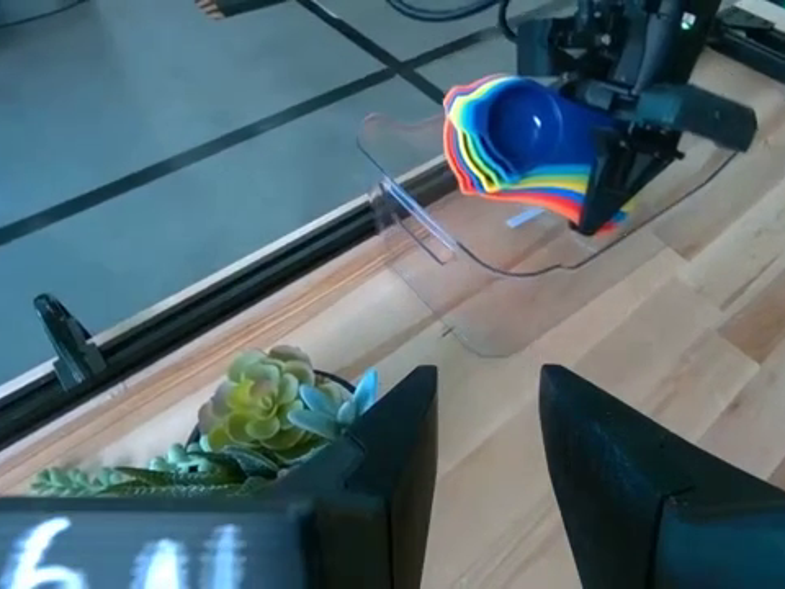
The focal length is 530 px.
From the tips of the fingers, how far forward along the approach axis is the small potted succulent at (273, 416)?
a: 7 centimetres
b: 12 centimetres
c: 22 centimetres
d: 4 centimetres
b

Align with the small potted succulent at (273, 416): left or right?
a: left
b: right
a

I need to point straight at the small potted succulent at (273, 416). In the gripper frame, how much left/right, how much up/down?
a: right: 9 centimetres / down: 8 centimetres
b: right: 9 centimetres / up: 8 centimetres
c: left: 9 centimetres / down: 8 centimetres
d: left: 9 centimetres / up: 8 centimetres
c

